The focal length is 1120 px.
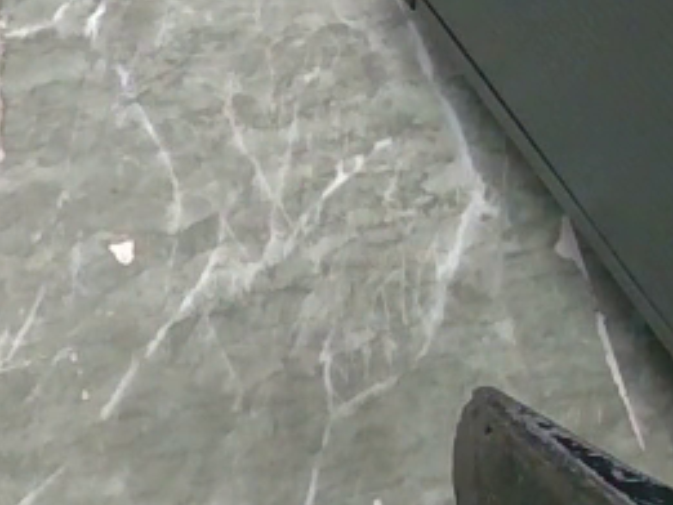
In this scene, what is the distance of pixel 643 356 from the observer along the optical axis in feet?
1.448

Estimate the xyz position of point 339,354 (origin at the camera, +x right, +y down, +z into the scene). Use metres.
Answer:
(0.000, 0.038, 0.422)

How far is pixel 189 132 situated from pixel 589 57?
0.181m

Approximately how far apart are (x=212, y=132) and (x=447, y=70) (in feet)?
0.355

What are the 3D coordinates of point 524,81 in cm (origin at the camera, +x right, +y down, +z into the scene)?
(6.1, -5.7, 38.5)

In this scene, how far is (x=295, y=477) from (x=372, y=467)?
0.092 feet

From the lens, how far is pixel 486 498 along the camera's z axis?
13.7 cm

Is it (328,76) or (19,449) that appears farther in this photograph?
(328,76)

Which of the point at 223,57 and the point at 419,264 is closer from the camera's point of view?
the point at 419,264

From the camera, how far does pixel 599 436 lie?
423 millimetres

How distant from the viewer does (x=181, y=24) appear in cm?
48.7

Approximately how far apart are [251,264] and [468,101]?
12.4 cm

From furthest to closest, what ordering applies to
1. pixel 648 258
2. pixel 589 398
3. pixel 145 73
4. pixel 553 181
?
pixel 145 73, pixel 589 398, pixel 553 181, pixel 648 258

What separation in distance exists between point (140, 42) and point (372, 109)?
0.342 ft

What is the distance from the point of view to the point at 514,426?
129 millimetres

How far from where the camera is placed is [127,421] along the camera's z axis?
0.396 metres

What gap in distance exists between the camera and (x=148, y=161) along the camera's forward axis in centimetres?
45.1

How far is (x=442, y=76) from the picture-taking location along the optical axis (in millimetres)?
494

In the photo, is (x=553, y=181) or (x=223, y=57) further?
(x=223, y=57)

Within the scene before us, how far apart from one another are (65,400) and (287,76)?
0.570 ft

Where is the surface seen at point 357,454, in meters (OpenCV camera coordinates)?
(0.006, 0.073, 0.404)

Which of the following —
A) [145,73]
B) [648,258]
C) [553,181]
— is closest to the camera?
[648,258]

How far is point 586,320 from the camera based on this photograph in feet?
1.462
